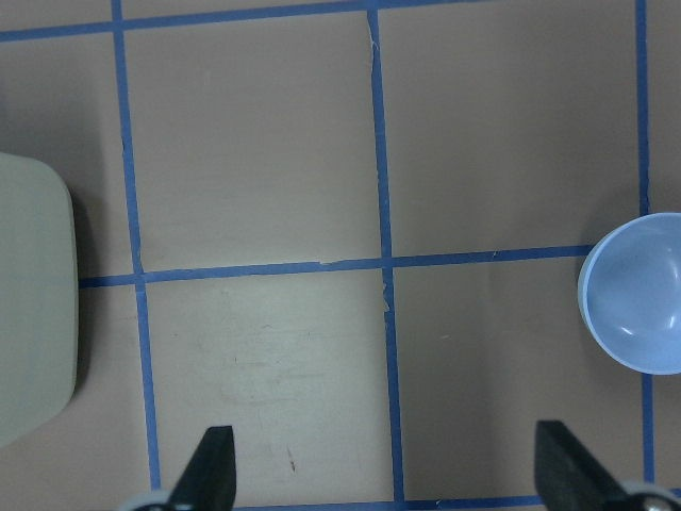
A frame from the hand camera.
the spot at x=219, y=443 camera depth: 0.133 meters.
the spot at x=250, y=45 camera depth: 0.461 meters.
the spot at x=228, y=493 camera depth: 0.138 meters.
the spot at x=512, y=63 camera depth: 0.453 meters.
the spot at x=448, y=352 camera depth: 0.473 meters.
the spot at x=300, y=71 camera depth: 0.461 meters.
